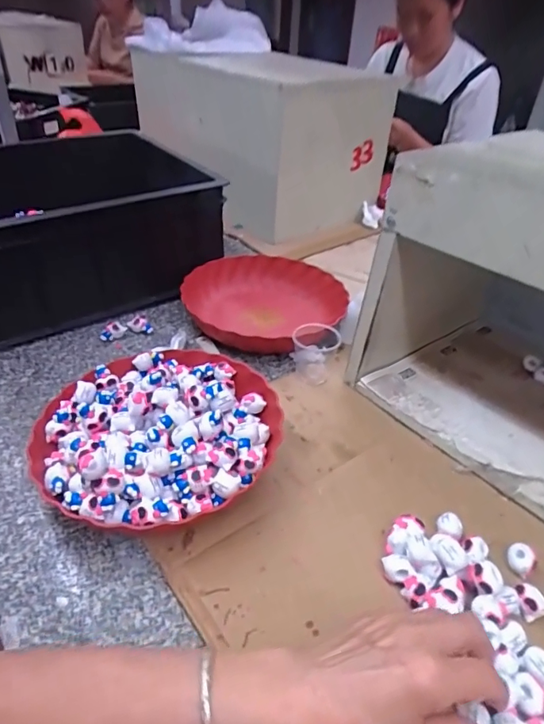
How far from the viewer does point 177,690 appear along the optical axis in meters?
0.261

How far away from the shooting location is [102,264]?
685 mm

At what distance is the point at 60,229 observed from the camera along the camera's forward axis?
0.620 meters

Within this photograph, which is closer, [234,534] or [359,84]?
[234,534]

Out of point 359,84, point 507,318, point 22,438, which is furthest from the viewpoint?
point 359,84

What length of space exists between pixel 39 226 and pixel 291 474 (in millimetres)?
437

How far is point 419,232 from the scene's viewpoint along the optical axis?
46.4cm

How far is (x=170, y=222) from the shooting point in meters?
0.703

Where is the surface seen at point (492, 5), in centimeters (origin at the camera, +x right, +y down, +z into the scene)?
(48.7, -79.0, 105.0)

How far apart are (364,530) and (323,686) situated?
0.194 m

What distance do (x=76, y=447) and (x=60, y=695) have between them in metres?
0.222

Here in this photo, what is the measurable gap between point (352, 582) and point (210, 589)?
0.396 feet

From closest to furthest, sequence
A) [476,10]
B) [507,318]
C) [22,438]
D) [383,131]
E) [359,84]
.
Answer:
[22,438] → [507,318] → [359,84] → [383,131] → [476,10]

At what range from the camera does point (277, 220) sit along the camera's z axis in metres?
1.021

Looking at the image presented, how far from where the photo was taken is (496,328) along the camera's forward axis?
2.376 feet

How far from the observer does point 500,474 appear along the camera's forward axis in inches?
19.16

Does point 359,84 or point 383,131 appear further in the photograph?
point 383,131

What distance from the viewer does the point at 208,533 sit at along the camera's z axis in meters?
0.441

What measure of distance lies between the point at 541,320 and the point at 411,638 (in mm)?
580

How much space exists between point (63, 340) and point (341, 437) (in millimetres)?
423

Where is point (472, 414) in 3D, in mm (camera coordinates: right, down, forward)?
(238, 63, 564)

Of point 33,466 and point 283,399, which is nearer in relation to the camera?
point 33,466

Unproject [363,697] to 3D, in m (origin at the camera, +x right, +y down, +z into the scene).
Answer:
(0.050, 0.184, 0.260)
